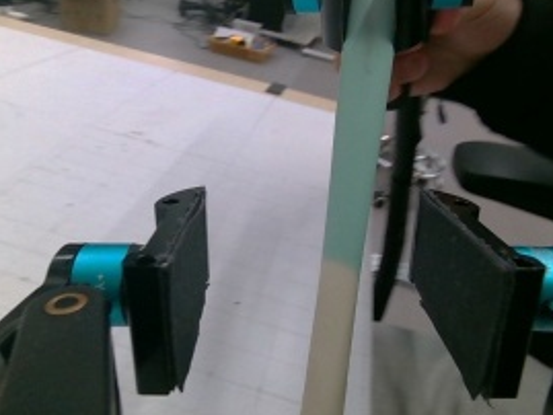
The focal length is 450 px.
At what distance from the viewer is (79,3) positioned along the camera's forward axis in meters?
2.65

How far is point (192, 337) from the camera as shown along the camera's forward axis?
90 mm

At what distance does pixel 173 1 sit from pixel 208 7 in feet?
1.77

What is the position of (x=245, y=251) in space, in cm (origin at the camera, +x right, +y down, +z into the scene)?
(-2.0, 2.8, 28.3)

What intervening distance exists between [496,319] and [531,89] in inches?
9.59

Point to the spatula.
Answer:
(350,210)

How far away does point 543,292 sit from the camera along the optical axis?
0.08 meters

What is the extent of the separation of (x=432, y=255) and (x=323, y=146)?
13.88 inches

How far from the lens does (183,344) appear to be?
0.278ft

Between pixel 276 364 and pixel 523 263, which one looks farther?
pixel 276 364

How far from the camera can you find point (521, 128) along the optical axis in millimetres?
291

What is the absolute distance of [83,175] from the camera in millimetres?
316

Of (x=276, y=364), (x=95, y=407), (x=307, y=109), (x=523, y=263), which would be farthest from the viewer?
(x=307, y=109)

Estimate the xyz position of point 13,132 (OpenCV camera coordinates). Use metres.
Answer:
(-0.208, -0.059, 0.345)

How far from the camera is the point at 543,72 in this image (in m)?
0.26

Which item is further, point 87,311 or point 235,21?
point 235,21

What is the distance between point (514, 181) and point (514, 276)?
309mm

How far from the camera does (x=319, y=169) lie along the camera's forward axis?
15.82 inches
